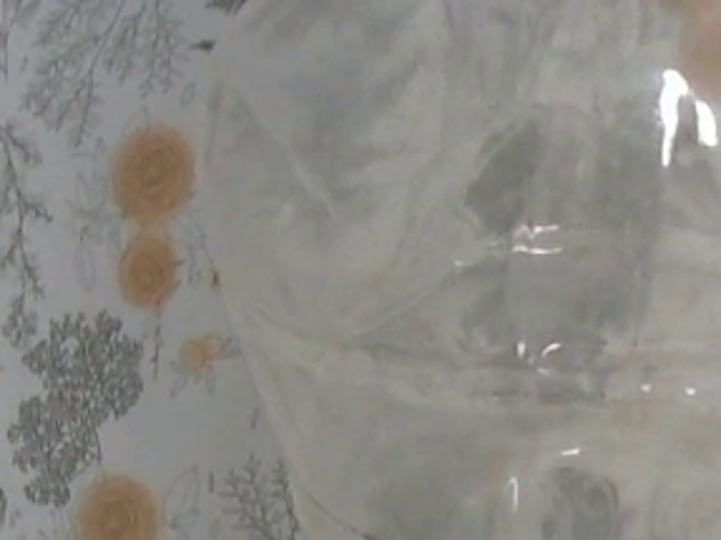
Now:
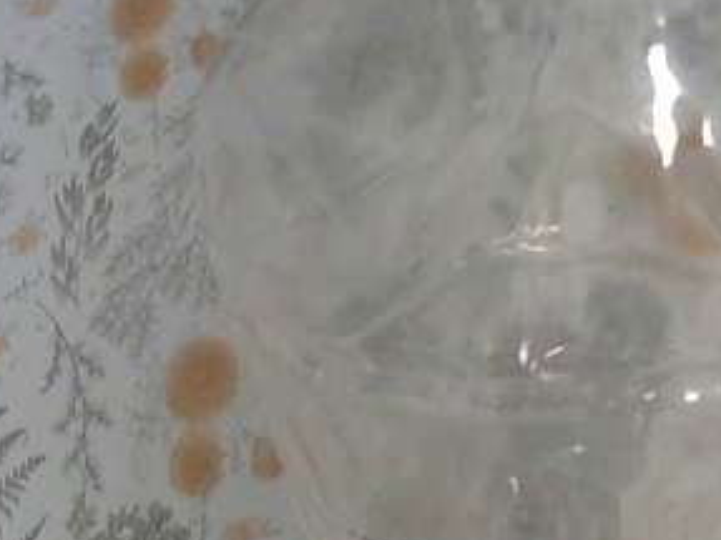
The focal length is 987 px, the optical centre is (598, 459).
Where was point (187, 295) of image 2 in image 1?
[134, 74]
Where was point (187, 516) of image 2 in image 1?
[138, 328]
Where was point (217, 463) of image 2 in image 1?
[171, 271]
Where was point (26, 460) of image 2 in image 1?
out of view
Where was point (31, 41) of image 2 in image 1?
out of view
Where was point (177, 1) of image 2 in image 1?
out of view
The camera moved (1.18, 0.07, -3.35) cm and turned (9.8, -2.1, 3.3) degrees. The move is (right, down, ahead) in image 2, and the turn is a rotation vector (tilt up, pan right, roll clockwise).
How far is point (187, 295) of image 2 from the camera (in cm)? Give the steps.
Same point in image 1: (134, 74)
Lens distortion: small
Corrected for the turn = (134, 74) rotated by (-9.8, 2.1, -3.3) degrees = (183, 287)
Parallax in y = 287 − 295 = -8 px, too small to triangulate
Depth by eye ≈ 47.3 cm
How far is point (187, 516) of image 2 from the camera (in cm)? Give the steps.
Same point in image 1: (138, 328)
Lens distortion: small
Corrected for the turn = (138, 328) rotated by (-9.8, 2.1, -3.3) degrees = (182, 523)
Parallax in y = 523 − 516 = 7 px, too small to triangulate
Depth by eye ≈ 45.0 cm
